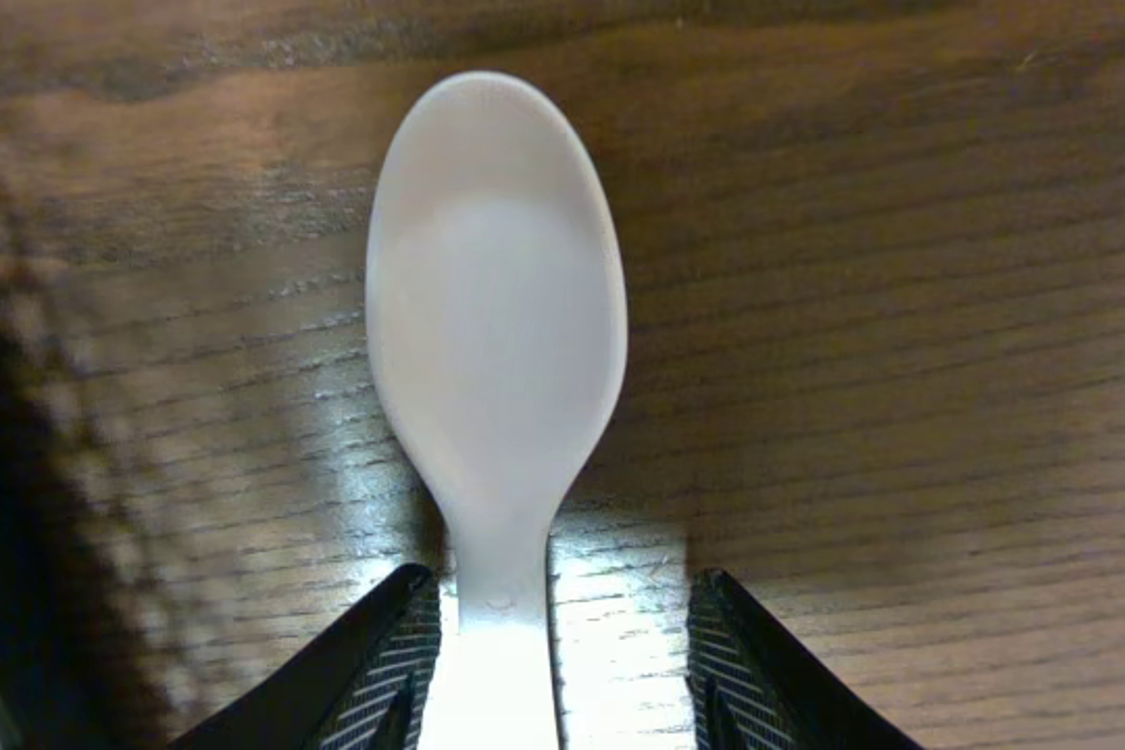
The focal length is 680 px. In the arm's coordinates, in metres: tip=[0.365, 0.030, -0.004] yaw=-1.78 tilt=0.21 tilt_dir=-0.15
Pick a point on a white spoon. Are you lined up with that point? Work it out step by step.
White spoon: at (494, 263)
Where the gripper would land: (560, 588)
Offset right in the picture: about -0.008 m
Offset up in the picture: about 0.049 m
Picture right, in the arm's axes = (cos(yaw), sin(yaw)) = (cos(-1.78), sin(-1.78)) = (-0.208, -0.978)
Picture up, in the arm's axes = (-sin(yaw), cos(yaw)) = (0.978, -0.208)
Move = offset right * picture right + offset up * picture up = -0.008 * (-0.208, -0.978) + 0.049 * (0.978, -0.208) = (0.050, -0.002) m
Target = tip + move = (0.365, 0.030) + (0.050, -0.002) = (0.415, 0.028) m
Distance to move = sqrt(0.050^2 + (-0.002)^2) = 0.050 m
Lined up (within 0.02 m)? 0.050 >= 0.02, so no
